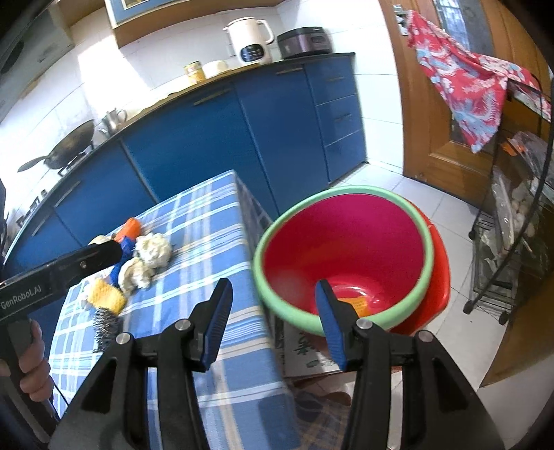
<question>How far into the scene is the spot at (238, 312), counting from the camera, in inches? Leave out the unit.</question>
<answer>8.5</answer>
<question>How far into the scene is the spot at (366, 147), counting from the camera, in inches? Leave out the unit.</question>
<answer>50.6</answer>
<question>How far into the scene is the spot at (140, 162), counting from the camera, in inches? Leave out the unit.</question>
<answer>24.5</answer>
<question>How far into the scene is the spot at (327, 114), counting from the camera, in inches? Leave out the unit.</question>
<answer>39.0</answer>
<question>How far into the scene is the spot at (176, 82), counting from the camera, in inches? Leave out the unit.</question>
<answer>35.9</answer>
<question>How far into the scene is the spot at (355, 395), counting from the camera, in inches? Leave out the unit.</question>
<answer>1.9</answer>
